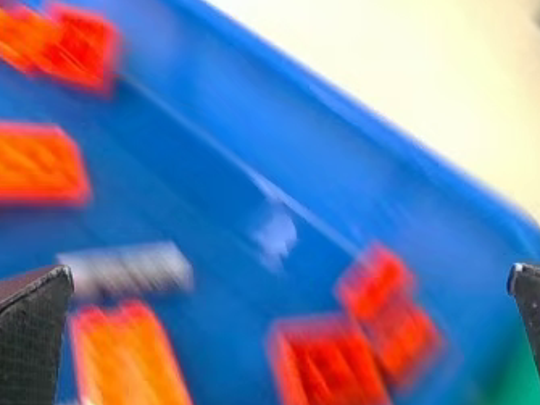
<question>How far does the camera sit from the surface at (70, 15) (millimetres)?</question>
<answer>Around 294 mm</answer>
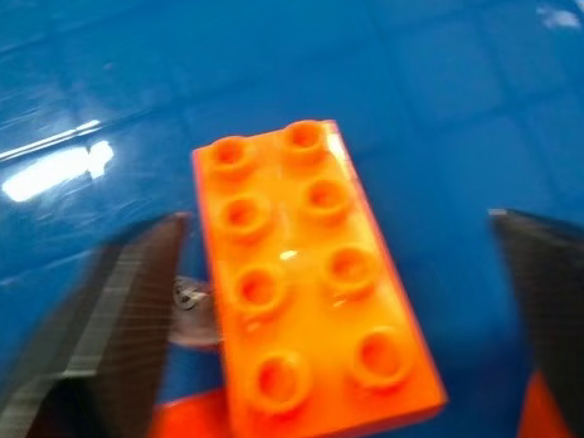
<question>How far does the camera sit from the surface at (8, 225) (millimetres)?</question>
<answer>Around 123 mm</answer>
